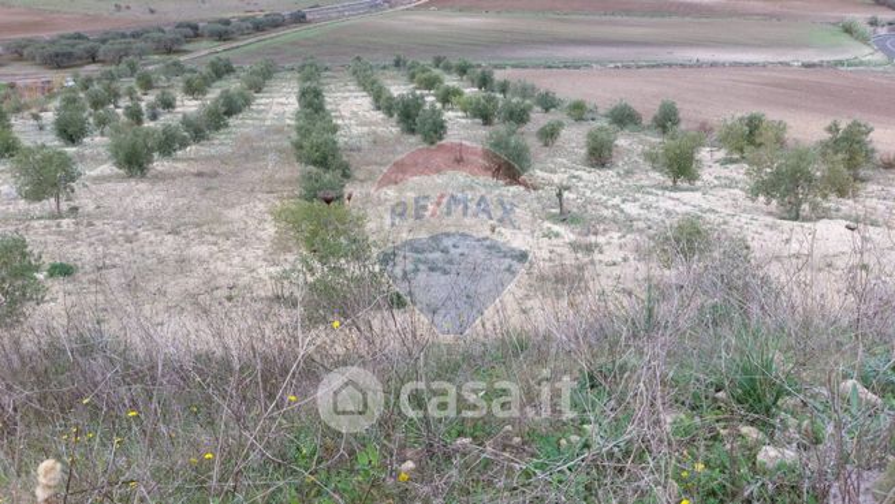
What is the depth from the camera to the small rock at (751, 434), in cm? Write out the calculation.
Edges: (737, 428), (764, 438)
Real size across the view ≈ 16.5 cm
Apparent size = √((764 - 737)² + (438 - 428)²) = 29 px
Focal length ≈ 740 px
Depth = focal length × real size / apparent size = 740 × 16.5 / 29 = 421.0 cm
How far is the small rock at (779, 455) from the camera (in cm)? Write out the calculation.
Edges: (756, 457), (798, 457)
Real size across the view ≈ 22.6 cm
Apparent size = 798 - 756 = 42 px
Depth = focal length × real size / apparent size = 740 × 22.6 / 42 = 398.2 cm
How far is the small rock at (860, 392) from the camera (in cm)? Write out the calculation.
Edges: (839, 386), (881, 400)
Real size across the view ≈ 27.2 cm
Apparent size = √((881 - 839)² + (400 - 386)²) = 44 px
Depth = focal length × real size / apparent size = 740 × 27.2 / 44 = 457.5 cm
